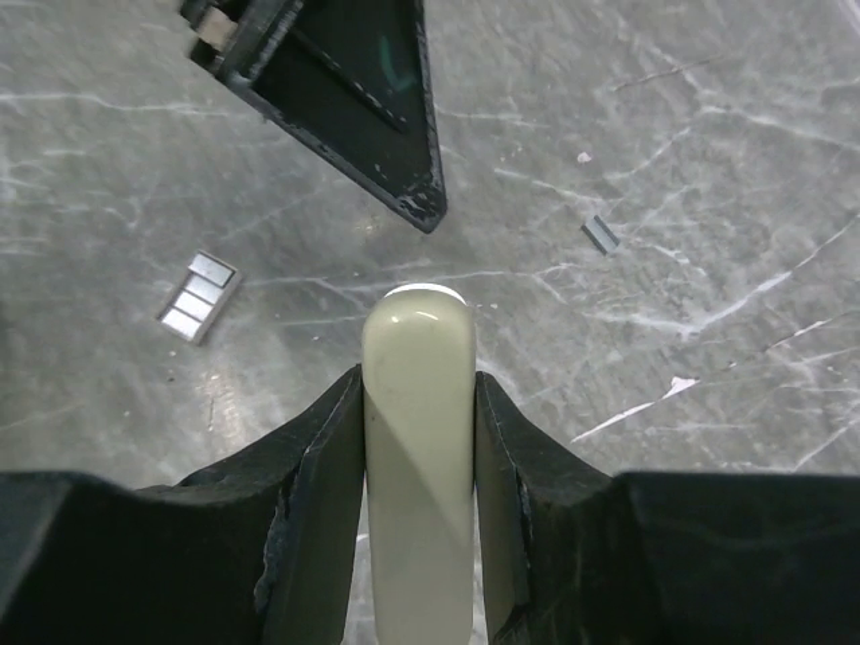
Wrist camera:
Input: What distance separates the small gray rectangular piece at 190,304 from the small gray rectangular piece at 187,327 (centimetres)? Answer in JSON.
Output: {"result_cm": 1.5}
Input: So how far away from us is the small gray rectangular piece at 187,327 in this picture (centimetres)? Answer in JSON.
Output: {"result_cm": 33.2}
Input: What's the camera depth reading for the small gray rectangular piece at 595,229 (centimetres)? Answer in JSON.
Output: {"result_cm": 37.8}
